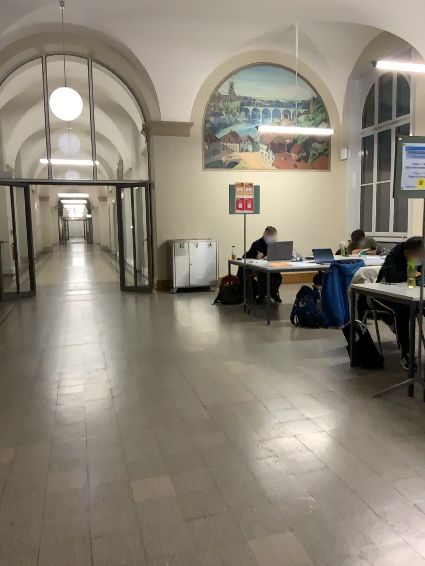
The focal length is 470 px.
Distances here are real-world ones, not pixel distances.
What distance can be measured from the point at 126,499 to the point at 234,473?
55 cm

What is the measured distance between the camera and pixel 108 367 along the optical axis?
165 inches

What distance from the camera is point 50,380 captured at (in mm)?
3891

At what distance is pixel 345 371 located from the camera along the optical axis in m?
3.94

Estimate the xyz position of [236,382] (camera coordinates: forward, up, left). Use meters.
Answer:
(3.74, -0.84, -0.20)

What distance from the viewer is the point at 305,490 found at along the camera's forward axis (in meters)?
2.22

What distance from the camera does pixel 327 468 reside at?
2412mm

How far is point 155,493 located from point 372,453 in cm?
119

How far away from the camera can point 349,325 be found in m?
4.19

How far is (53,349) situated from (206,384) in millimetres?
1910

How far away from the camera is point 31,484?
2332 millimetres

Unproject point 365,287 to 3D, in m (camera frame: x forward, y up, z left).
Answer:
(3.86, -0.09, -1.25)

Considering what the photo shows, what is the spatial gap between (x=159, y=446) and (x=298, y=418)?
0.93 m

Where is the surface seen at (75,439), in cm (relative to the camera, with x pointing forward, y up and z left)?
(279, -96, 81)

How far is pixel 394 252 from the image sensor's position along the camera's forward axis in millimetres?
4188

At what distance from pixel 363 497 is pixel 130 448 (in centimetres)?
125

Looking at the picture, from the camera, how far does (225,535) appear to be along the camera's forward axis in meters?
1.92
